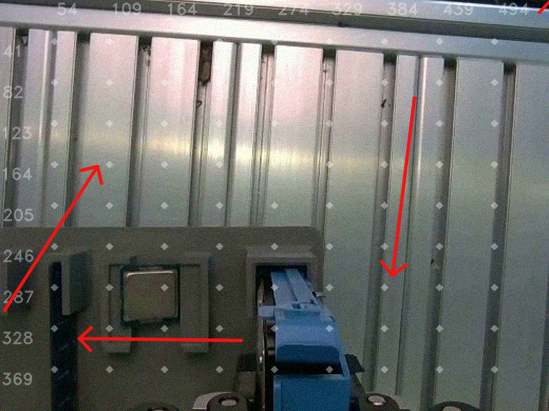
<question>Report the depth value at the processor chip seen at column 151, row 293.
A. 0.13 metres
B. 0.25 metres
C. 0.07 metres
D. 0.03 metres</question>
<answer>B</answer>
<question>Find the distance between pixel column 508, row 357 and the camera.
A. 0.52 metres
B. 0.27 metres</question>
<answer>B</answer>
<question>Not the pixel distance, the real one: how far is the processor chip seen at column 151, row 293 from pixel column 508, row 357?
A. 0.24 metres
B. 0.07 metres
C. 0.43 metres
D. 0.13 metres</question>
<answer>A</answer>
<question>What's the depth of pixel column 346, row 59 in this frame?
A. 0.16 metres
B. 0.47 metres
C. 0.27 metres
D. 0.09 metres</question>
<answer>C</answer>
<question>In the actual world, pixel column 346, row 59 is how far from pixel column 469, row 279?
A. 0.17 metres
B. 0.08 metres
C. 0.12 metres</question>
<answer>A</answer>
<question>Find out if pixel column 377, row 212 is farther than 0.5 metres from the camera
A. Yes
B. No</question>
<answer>B</answer>
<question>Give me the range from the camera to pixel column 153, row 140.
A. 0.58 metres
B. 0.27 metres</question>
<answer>B</answer>
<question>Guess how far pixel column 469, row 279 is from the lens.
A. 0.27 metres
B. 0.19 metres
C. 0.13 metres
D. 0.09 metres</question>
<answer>A</answer>
